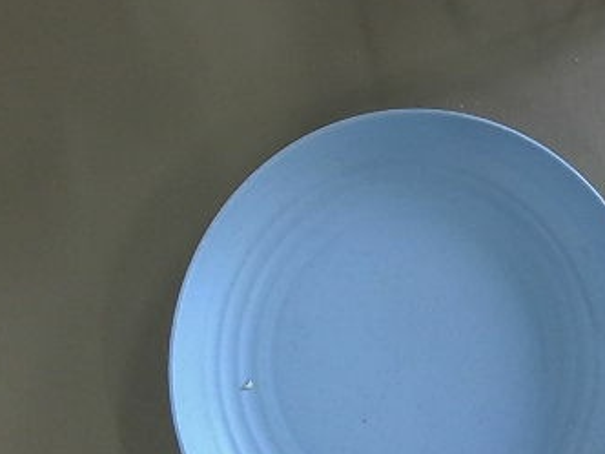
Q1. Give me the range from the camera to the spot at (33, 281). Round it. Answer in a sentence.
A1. Measured from the camera, the spot at (33, 281) is 38 cm away.

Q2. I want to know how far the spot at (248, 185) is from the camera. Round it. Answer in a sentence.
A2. The range from the camera to the spot at (248, 185) is 38 cm.

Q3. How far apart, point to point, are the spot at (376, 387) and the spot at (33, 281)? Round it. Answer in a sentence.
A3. The distance separating the spot at (376, 387) and the spot at (33, 281) is roughly 16 cm.

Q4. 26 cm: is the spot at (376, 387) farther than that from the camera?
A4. yes

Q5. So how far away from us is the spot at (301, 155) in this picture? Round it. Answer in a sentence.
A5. The estimated depth of the spot at (301, 155) from the camera is 38 cm.

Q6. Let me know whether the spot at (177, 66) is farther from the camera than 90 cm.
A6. no

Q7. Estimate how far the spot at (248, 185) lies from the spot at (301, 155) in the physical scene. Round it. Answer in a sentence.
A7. Going straight from the spot at (301, 155) to the spot at (248, 185) covers 3 cm.

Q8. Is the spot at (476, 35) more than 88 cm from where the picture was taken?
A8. no

